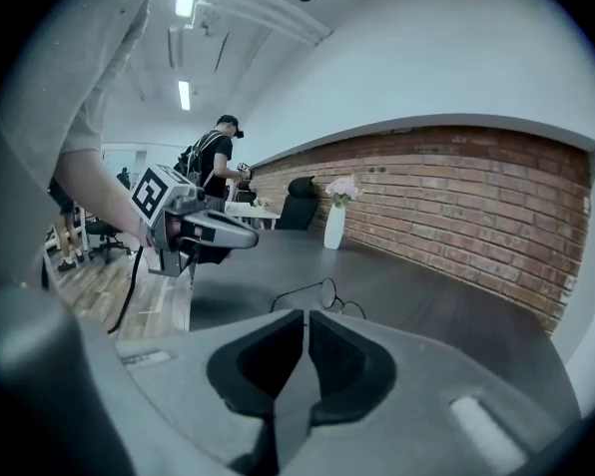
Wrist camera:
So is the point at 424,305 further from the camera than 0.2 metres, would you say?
Yes
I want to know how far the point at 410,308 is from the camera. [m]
0.264 metres from the camera.
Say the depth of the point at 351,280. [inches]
14.9 inches from the camera.
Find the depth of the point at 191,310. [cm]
Maybe 20.2 centimetres.
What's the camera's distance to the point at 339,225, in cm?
About 62.9 centimetres from the camera.
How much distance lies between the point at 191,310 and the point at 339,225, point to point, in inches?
It comes to 22.9 inches.
